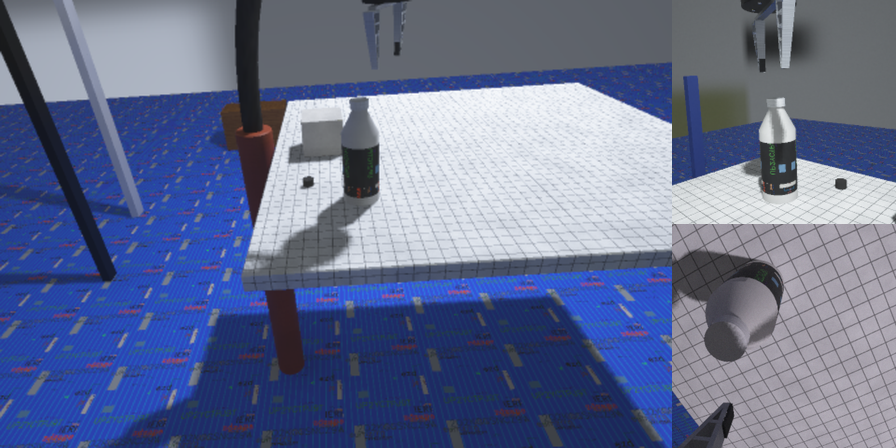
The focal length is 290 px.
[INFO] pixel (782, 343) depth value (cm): 38.2
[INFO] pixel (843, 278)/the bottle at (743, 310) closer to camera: bottle at (743, 310)
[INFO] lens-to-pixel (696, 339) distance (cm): 38.8
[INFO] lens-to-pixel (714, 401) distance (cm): 42.6
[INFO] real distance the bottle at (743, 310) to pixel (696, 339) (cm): 19.6
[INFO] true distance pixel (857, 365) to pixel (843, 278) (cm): 12.1
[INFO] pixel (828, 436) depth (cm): 44.0
